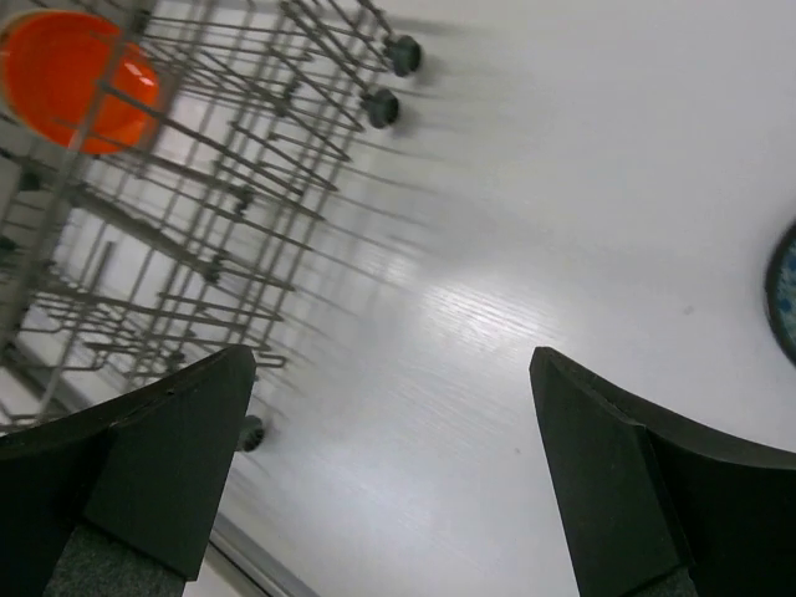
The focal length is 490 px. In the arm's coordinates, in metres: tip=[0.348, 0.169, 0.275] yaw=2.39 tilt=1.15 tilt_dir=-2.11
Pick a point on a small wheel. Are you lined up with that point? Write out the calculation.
Small wheel: pixel (404, 52)
Spot straight below the gripper: (542, 390)
Error right in the image ≈ -0.095 m
Error up in the image ≈ 0.295 m
Image right, in the arm's axes = (cos(yaw), sin(yaw)) = (cos(2.39), sin(2.39)) = (-0.731, 0.683)
Image up, in the arm's axes = (-sin(yaw), cos(yaw)) = (-0.683, -0.731)
Move = error right × image right + error up × image up = -0.095 × (-0.731, 0.683) + 0.295 × (-0.683, -0.731) = (-0.132, -0.281) m
Goal = tip + move = (0.348, 0.169) + (-0.132, -0.281) = (0.216, -0.112) m
Length of the move = √((-0.132)² + (-0.281)²) = 0.310 m
Lined up (within 0.02 m)? 0.310 ≥ 0.02, so no
